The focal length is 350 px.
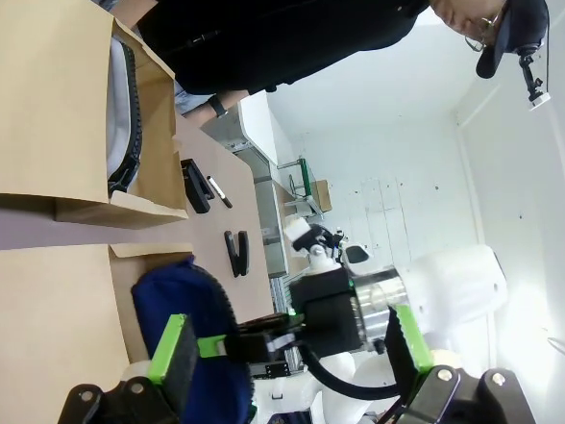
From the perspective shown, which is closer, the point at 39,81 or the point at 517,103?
the point at 39,81

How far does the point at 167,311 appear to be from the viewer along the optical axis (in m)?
0.360

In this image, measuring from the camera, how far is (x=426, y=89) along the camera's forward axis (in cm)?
277.5

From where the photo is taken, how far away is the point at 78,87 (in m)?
0.290

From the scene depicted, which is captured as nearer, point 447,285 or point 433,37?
point 447,285

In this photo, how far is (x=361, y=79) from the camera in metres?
2.627

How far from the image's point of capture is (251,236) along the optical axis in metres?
1.065

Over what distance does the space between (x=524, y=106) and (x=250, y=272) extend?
7.495 ft

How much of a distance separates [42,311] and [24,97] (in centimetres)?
17.9

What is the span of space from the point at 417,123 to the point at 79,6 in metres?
3.434

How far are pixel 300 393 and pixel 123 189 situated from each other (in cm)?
83.8

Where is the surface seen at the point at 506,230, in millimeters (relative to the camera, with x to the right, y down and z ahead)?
(1880, 138, 2501)

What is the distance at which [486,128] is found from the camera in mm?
2621

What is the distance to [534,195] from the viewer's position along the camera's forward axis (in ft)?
6.697

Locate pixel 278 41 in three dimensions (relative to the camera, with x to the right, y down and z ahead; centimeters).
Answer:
(-0.9, -33.8, 63.7)

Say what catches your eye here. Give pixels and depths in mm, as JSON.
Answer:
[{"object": "box", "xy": [46, 325], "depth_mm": 222}]

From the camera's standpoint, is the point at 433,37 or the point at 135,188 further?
the point at 433,37

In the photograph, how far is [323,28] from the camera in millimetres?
608
